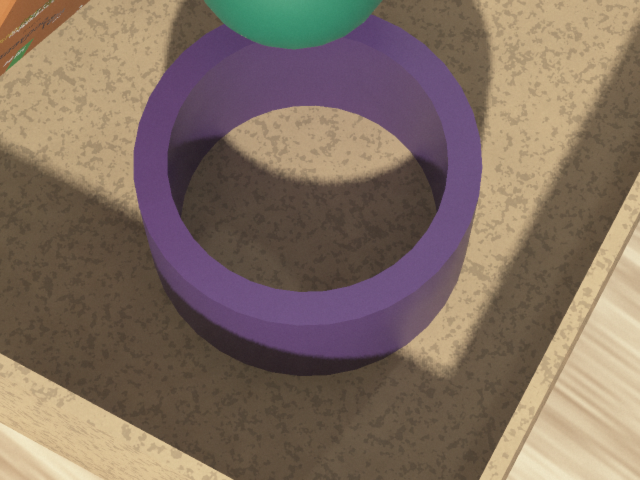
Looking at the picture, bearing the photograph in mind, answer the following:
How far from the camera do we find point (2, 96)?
533 mm

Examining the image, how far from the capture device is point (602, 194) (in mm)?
521

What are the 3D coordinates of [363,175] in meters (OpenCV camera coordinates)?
(0.013, -0.019, 0.524)

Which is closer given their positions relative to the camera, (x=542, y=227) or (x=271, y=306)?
(x=271, y=306)

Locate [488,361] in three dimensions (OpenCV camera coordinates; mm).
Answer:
(48, 35, 503)

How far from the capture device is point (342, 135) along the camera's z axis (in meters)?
0.53

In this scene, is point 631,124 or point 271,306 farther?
point 631,124

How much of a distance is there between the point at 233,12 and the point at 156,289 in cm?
9.7

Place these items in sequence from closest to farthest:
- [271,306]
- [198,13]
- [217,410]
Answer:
[271,306]
[217,410]
[198,13]

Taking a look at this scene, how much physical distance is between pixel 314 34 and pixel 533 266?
0.11 meters

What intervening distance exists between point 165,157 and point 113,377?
0.07 metres

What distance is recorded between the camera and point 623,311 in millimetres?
512

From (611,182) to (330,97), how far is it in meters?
0.09

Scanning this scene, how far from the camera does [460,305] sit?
509mm

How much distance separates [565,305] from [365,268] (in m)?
0.06

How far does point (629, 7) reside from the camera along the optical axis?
21.38 inches

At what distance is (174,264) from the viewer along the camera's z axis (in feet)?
1.52

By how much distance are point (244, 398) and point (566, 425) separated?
92 millimetres

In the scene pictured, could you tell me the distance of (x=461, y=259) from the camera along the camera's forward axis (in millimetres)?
492

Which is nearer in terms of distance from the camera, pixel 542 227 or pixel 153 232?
pixel 153 232

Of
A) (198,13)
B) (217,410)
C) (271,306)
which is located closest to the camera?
(271,306)

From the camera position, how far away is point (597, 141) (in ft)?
1.73

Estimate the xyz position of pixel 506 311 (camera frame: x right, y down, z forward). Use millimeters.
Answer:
(54, 21, 509)
